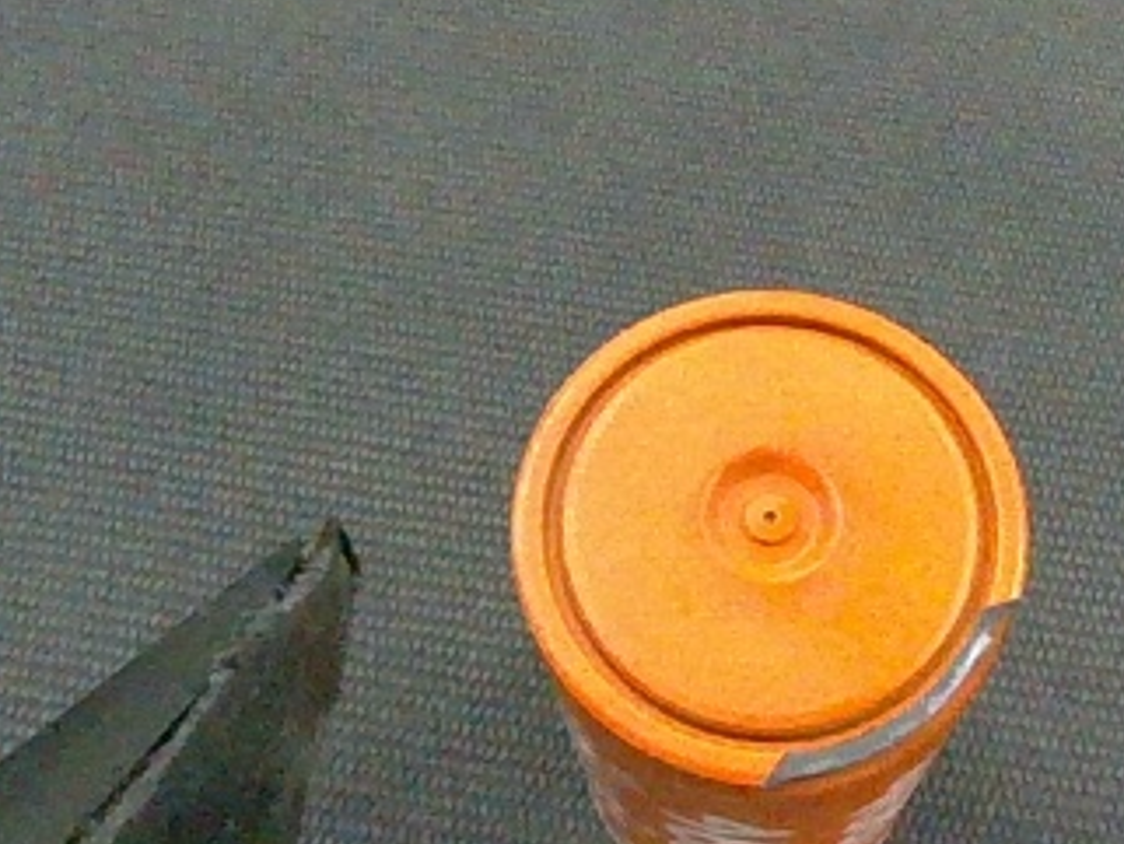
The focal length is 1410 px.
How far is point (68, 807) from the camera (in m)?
0.072
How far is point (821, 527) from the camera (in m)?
0.123
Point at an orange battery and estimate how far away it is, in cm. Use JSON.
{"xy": [768, 495], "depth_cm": 12.4}
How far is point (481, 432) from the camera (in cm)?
21.6
